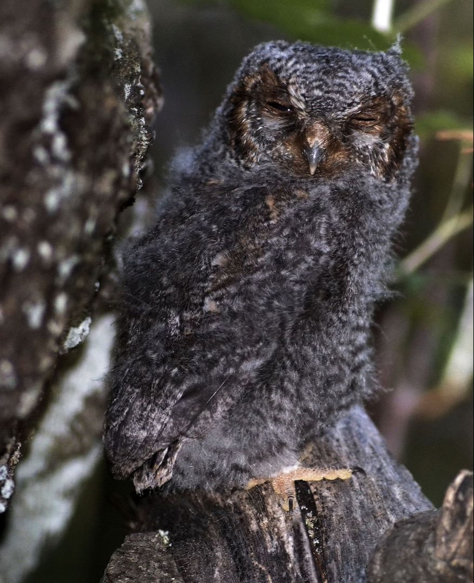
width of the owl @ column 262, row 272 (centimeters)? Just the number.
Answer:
6.8
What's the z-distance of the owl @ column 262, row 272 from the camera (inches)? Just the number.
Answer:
9.7
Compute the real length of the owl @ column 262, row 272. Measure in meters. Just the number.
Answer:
0.135
